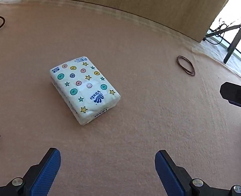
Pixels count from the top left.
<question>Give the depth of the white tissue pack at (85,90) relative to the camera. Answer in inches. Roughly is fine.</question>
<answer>Approx. 6 inches</answer>
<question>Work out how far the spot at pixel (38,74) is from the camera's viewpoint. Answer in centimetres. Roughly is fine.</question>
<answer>Approx. 19 centimetres</answer>
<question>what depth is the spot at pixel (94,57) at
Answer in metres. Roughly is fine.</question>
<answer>Approx. 0.24 metres</answer>
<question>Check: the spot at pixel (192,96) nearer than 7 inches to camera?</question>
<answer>No</answer>
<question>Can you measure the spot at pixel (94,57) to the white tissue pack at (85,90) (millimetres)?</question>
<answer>Approx. 92 millimetres</answer>
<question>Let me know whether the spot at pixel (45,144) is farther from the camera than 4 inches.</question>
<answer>Yes</answer>
